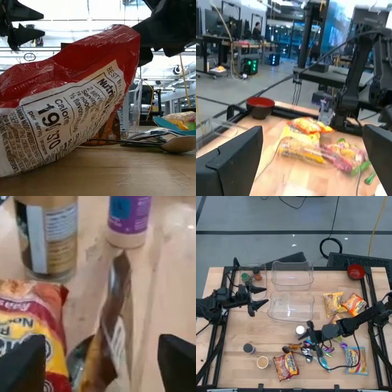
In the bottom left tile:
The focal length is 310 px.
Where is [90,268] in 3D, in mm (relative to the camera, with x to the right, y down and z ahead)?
(-9, -28, 336)

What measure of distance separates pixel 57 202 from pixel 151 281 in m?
0.130

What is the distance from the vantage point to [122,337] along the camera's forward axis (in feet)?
0.447

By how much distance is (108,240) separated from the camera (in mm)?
373

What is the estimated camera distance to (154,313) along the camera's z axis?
290 millimetres

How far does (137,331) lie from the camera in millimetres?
272

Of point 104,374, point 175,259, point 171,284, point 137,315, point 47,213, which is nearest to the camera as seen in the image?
point 104,374

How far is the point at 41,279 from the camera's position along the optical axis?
0.305 metres

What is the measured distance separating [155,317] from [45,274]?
0.112 meters

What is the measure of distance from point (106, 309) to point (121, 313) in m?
0.010

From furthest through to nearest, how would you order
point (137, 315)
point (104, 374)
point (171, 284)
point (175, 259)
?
point (175, 259)
point (171, 284)
point (137, 315)
point (104, 374)

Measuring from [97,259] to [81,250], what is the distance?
0.97 inches

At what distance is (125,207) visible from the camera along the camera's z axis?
0.330 metres

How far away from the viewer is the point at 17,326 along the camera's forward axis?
21.5 cm

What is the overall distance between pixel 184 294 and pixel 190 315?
28 millimetres

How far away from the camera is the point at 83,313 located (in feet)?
0.936

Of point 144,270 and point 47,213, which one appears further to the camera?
point 144,270

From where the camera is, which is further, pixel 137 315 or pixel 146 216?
pixel 146 216

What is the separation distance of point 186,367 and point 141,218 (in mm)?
277

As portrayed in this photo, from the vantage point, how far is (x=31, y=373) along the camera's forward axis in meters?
0.081

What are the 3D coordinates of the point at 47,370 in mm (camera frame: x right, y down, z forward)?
(-34, 51, 203)

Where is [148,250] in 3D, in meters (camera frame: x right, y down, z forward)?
(0.059, -0.052, 0.366)
